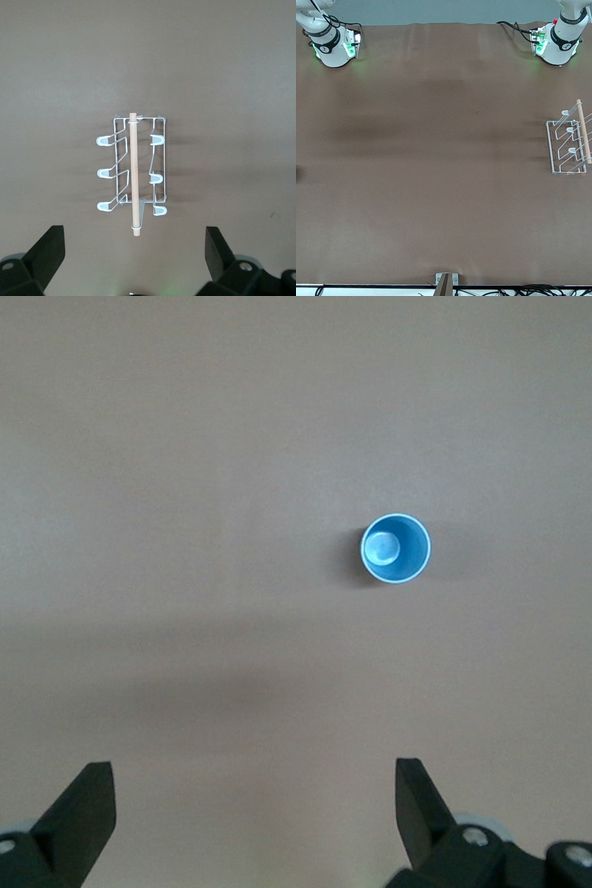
Distance from camera to the cup located at (395, 549): does it exceed 100 cm?
[1] No
[2] Yes
1
Range to the surface at (241, 634)?
[1] 109.0 cm
[2] 176.9 cm
[3] 287.0 cm
[4] 67.2 cm
4
how far is the cup located at (395, 549) from the surface at (342, 811) in real life
[1] 78.0 cm
[2] 19.1 cm
[3] 38.6 cm
3
Estimate the camera's range to the surface at (163, 338).
[1] 29.6 cm
[2] 63.2 cm
[3] 20.2 cm
[4] 43.2 cm
2
Please report the distance between the lens and the surface at (342, 811).
[1] 15.0 cm
[2] 149.2 cm
[3] 69.4 cm
[4] 32.3 cm
3
